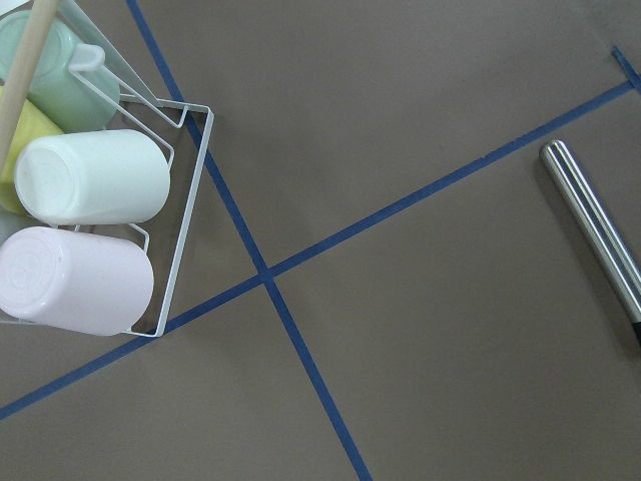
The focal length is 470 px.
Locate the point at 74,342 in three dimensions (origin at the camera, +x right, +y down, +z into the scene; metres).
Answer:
(-0.232, 0.093, 0.439)

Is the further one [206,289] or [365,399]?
[206,289]

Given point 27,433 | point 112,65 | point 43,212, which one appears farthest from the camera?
point 27,433

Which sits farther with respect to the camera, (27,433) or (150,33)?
(150,33)

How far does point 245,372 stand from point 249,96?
10.63 inches

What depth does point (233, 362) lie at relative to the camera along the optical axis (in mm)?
425

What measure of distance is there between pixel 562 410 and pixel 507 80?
30.8 cm

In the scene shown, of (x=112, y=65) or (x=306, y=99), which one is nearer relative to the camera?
(x=112, y=65)

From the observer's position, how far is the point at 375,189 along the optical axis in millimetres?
445

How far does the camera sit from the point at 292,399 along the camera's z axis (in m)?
0.415

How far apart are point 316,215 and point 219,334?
0.143m

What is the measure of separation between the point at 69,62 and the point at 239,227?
0.634 feet

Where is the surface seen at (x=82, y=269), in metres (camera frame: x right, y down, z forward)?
(-0.151, 0.016, 0.295)

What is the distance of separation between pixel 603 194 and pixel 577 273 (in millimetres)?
78

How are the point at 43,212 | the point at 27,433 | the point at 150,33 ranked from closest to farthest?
the point at 43,212
the point at 27,433
the point at 150,33

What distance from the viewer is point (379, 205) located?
0.442m

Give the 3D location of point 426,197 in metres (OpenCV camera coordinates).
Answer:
(0.099, -0.043, 0.440)

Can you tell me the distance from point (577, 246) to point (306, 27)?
33.9cm

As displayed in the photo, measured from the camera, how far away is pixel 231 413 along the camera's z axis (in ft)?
1.367

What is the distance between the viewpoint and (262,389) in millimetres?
418

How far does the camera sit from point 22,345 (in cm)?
44.2

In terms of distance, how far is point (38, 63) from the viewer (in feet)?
1.038

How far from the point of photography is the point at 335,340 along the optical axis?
1.384 ft
